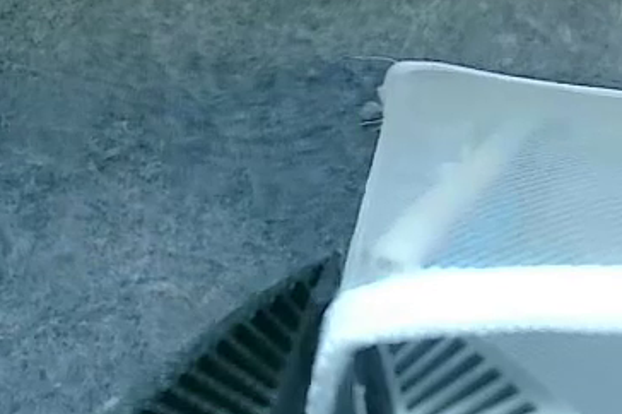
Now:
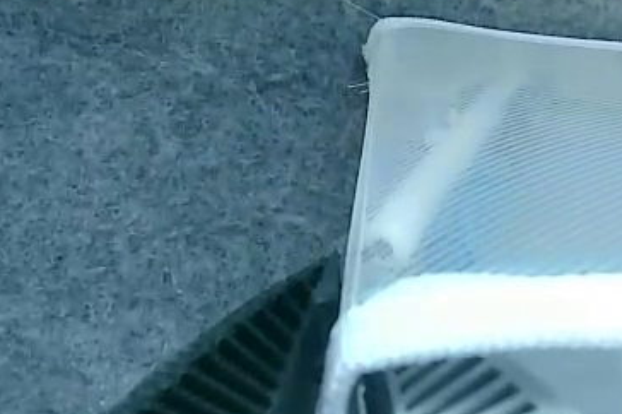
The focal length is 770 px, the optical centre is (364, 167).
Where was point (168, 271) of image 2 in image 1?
[42, 368]
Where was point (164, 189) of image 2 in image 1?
[23, 287]
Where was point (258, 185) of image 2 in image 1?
[117, 261]
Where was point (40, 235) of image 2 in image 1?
out of view
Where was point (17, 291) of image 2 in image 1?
out of view
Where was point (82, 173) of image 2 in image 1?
out of view
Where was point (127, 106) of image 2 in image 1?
out of view
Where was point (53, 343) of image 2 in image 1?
out of view
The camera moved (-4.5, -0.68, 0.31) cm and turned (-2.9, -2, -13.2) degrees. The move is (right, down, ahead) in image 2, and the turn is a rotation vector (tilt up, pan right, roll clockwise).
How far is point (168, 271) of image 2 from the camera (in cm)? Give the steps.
Same point in image 1: (42, 368)
Lens distortion: small
With the camera's turn undone = (42, 368) rotated by (2.9, 2, 13.2) degrees = (44, 251)
Parallax in x = 44 - 168 = -124 px
Pixels from centre = 44 - 364 = -320 px
Depth = (focal length * move right - pixels from centre * move ahead) / parallax = (770 * (-4.5) - (-320) * 0.31) / (-124) = (-3465 - (-99.2)) / (-124) = -3365.8 / (-124) = 27.1 cm
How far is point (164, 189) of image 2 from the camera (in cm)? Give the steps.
Same point in image 1: (23, 287)
Lens distortion: small
With the camera's turn undone = (23, 287) rotated by (2.9, 2, 13.2) degrees = (42, 170)
Parallax in x = 42 - 164 = -122 px
Pixels from centre = 42 - 364 = -322 px
Depth = (focal length * move right - pixels from centre * move ahead) / parallax = (770 * (-4.5) - (-322) * 0.31) / (-122) = (-3465 - (-99.82)) / (-122) = -3365.18 / (-122) = 27.6 cm
